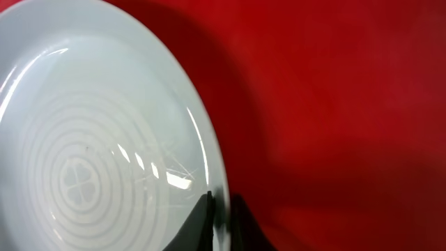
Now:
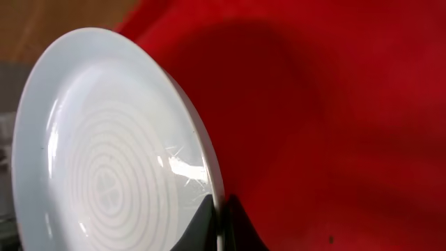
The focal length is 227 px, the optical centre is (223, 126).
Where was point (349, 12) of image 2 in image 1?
out of view
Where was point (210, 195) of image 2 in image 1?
on the gripper
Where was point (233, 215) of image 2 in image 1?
on the gripper
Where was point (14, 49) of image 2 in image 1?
out of view
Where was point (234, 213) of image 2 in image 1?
on the gripper
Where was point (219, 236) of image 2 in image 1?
on the gripper
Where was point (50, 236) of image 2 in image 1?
out of view
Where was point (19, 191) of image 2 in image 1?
out of view
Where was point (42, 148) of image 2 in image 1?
out of view
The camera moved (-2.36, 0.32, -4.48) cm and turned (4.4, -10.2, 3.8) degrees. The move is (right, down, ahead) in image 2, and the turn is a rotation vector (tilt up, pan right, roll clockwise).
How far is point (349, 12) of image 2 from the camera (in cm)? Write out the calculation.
Same point in image 1: out of view, so can't triangulate
Depth by eye ≈ 12.7 cm
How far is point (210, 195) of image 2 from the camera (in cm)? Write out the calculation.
Same point in image 1: it moves with the camera, so can't triangulate
Depth by eye ≈ 8.9 cm
